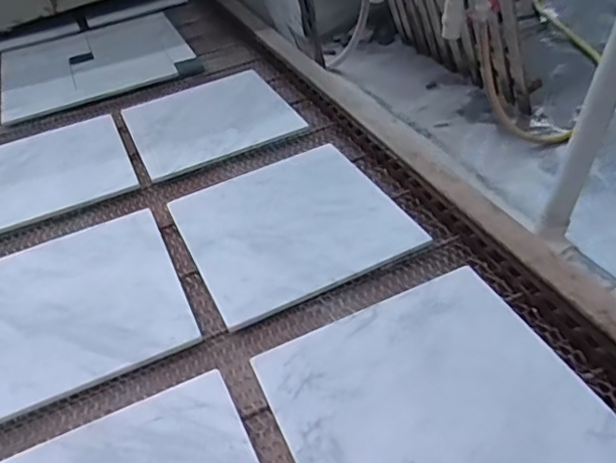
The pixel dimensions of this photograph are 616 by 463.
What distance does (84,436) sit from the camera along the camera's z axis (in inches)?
23.85

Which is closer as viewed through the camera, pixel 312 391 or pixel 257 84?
pixel 312 391

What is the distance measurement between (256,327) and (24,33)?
1318 millimetres

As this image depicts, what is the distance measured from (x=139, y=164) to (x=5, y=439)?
52.0 cm

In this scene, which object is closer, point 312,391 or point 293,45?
point 312,391

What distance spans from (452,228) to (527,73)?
158.8 cm

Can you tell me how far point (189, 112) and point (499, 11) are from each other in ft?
4.435

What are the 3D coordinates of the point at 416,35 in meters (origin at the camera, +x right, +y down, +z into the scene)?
(0.503, -0.907, 2.644)

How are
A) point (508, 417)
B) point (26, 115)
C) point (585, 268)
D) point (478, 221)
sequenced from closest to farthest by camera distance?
point (508, 417) → point (478, 221) → point (26, 115) → point (585, 268)

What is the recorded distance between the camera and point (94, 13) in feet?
5.385

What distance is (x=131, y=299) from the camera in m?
0.746

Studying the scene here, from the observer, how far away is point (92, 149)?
1.064m

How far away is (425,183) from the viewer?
890 mm

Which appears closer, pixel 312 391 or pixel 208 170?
pixel 312 391

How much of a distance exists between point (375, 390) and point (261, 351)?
14.7 cm

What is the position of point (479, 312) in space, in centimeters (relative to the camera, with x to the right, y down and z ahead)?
(20.1, 9.5, 66.9)

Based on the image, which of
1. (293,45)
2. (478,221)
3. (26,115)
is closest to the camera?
(478,221)

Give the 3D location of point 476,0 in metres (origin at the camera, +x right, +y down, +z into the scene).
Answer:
(0.542, -0.741, 1.835)

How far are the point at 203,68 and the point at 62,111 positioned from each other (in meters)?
0.320

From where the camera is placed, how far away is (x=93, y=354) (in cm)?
68.7

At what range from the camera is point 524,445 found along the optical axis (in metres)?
0.551

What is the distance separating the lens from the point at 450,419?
580 millimetres

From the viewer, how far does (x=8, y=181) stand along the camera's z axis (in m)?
1.014
